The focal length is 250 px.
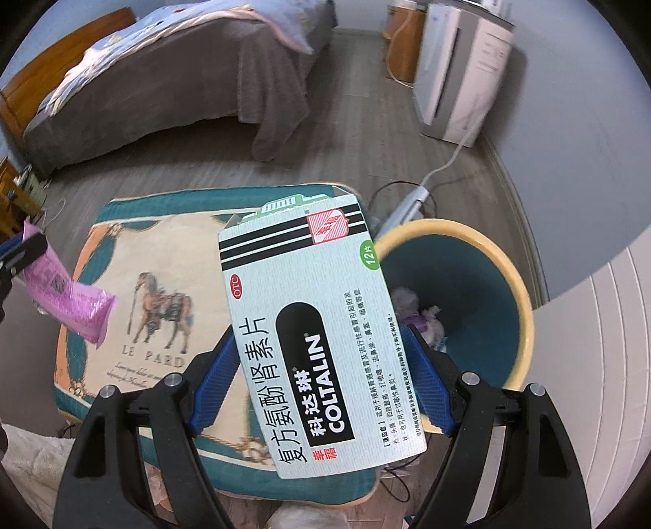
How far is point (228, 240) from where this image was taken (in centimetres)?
11.2

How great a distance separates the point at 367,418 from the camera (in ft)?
0.281

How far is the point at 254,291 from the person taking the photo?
0.104 meters

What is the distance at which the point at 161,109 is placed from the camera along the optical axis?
61.5cm

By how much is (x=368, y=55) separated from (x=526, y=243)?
183.0 centimetres

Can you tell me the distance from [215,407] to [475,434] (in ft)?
0.274

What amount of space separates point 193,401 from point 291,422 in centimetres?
4.2

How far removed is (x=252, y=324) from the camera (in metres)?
0.099

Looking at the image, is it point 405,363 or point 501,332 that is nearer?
point 405,363

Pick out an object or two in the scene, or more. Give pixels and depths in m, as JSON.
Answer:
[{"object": "power strip", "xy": [407, 203], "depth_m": 0.604}, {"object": "white medicine box", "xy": [316, 325], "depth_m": 0.098}, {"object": "teal bin", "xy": [479, 293], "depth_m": 0.359}]

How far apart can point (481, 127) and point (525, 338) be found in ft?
3.205

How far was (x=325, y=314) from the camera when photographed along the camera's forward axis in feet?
0.324

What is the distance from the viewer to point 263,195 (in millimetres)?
358

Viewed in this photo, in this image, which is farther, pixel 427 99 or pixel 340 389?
pixel 427 99

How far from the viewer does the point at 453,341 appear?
43.6 centimetres

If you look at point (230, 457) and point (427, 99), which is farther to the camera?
point (427, 99)

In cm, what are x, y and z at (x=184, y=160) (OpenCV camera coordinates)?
(-52.3, -38.9, 77.2)

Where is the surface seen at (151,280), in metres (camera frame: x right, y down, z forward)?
(-0.258, 0.023, 0.307)
